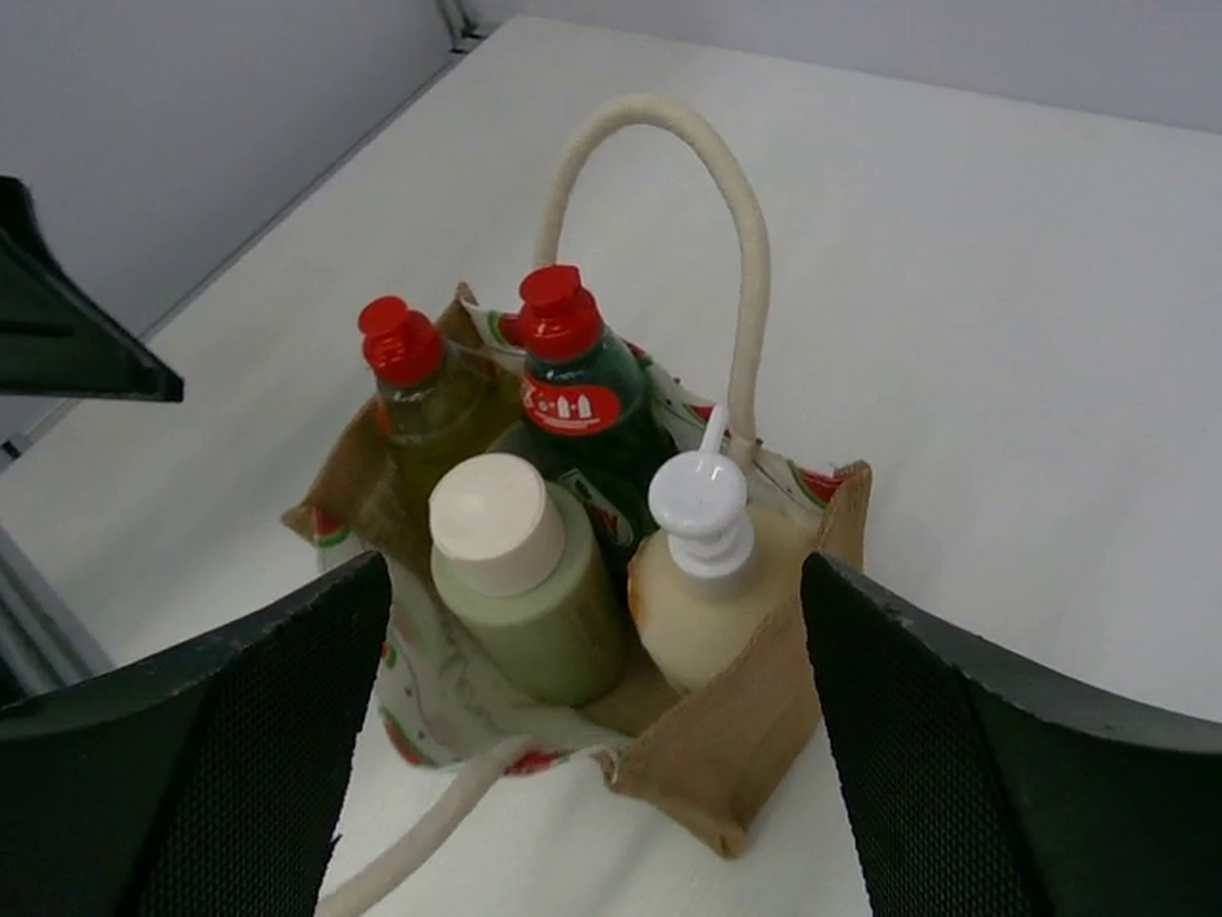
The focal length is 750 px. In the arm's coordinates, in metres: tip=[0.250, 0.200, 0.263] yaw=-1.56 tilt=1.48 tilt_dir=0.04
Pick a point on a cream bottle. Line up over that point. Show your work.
Cream bottle: pixel (520, 574)
Going straight down, the gripper lands at: (675, 723)
Gap right in the image ≈ -0.057 m
Gap up in the image ≈ 0.061 m
Image right, in the arm's axes = (cos(yaw), sin(yaw)) = (cos(-1.56), sin(-1.56)) = (0.011, -1.000)
Image up, in the arm's axes = (-sin(yaw), cos(yaw)) = (1.000, 0.011)
Move = gap right × image right + gap up × image up = -0.057 × (0.011, -1.000) + 0.061 × (1.000, 0.011) = (0.060, 0.058) m
Target = tip + move = (0.250, 0.200) + (0.060, 0.058) = (0.310, 0.258) m
Length of the move = √(0.060² + 0.058²) = 0.083 m
Lined up before the move (within 0.02 m)? 0.083 ≥ 0.02, so no
